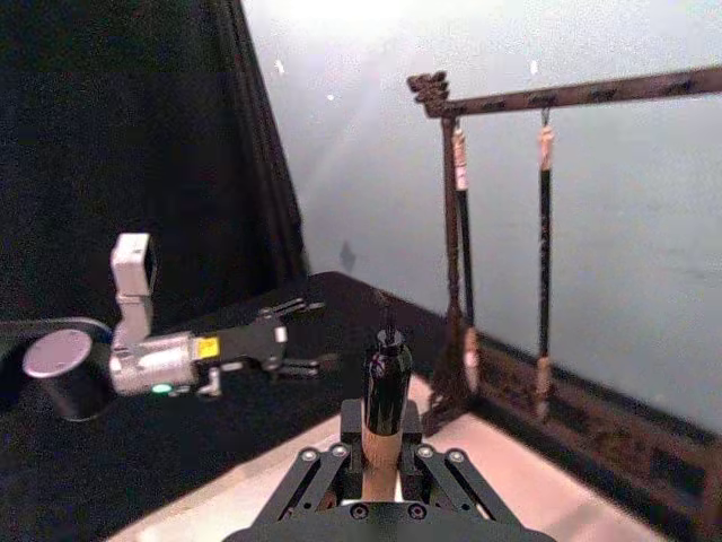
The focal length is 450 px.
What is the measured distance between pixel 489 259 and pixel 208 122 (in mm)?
679

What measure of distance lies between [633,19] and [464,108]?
17.1cm

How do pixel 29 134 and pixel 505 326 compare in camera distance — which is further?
pixel 29 134

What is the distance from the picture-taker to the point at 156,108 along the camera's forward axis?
0.888 meters

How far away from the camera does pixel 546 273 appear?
1.103ft

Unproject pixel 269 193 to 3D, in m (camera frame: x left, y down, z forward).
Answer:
(0.208, -0.181, 1.035)

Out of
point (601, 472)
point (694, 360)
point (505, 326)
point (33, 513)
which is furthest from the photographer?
point (505, 326)

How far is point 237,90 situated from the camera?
0.963 meters

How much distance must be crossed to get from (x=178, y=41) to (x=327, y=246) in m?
0.519

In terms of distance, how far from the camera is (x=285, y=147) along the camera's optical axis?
101.1 cm

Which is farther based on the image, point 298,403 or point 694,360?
point 298,403

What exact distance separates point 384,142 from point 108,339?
485 mm

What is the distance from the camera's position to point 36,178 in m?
0.793

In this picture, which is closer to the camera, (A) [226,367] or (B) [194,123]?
(A) [226,367]

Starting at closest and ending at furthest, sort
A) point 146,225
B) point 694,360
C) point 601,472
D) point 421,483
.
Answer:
point 421,483 < point 601,472 < point 694,360 < point 146,225

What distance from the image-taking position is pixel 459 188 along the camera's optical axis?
0.383 m

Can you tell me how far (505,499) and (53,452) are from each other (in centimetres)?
55.8

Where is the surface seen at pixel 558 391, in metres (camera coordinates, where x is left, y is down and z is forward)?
(-0.168, 0.100, 0.369)

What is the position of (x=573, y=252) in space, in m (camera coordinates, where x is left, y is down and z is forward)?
(-0.244, -0.022, 0.501)

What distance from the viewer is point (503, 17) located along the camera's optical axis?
0.474 metres

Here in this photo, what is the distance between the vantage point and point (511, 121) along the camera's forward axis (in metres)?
0.510

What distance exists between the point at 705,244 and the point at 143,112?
3.043ft

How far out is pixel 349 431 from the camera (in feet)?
0.559
